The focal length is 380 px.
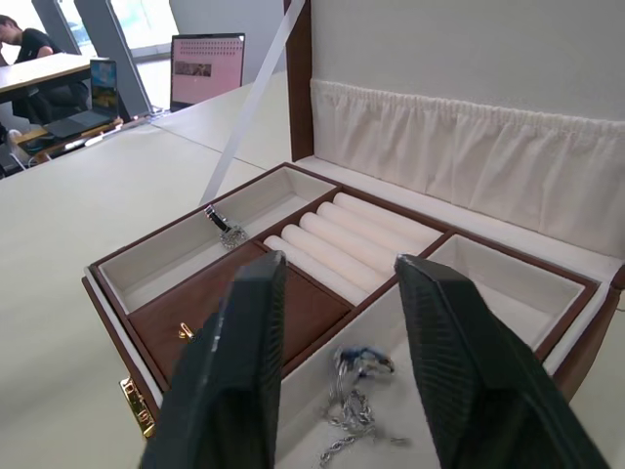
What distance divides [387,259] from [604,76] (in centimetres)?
12.4

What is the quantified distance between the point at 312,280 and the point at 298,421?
6.5cm

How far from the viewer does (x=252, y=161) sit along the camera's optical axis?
0.462m

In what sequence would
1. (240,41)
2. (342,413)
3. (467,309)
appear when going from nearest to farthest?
(467,309) → (342,413) → (240,41)

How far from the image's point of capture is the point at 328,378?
154 millimetres

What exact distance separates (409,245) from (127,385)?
150mm

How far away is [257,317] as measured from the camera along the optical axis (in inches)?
2.61

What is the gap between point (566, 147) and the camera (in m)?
0.181

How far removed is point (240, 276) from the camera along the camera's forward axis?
0.079m

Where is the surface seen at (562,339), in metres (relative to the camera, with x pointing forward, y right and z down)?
(0.144, 0.095, 0.041)

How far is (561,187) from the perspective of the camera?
0.188m

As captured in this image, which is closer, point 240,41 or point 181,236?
point 181,236

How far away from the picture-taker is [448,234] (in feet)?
0.651

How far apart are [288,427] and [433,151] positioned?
176 millimetres

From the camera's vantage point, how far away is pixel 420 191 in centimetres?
25.1

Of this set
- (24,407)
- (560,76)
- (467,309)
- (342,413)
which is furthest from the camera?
(24,407)

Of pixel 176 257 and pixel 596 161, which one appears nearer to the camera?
pixel 596 161

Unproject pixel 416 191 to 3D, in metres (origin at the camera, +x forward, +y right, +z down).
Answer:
(0.251, 0.069, -0.027)

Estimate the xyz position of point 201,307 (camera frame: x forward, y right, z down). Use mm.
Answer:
(187, -55, 36)

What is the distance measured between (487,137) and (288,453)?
7.23 inches

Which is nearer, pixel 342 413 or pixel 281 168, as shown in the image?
pixel 342 413

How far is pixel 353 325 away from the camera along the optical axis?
16.0cm

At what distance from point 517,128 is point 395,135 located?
78mm
